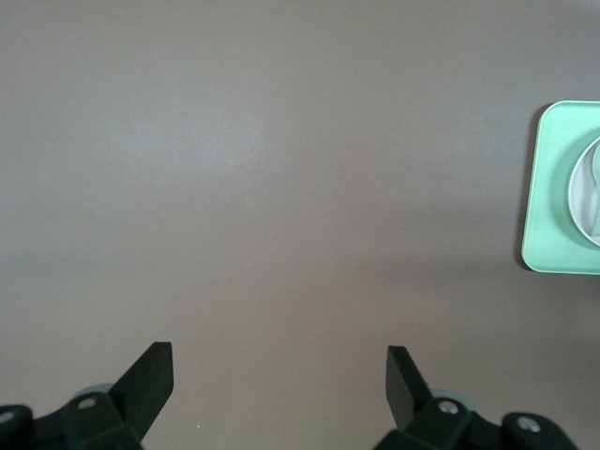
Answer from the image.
So how far away from us is point (485, 196) in this picture in cm?
57.8

Depth to point (575, 224), please. (Unit: cm)
55.9

At which pixel can you see the tray, and how far away, in cm?
(548, 187), 56.7 cm

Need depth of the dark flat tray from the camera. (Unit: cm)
Not in the image

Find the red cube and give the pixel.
No red cube in this image

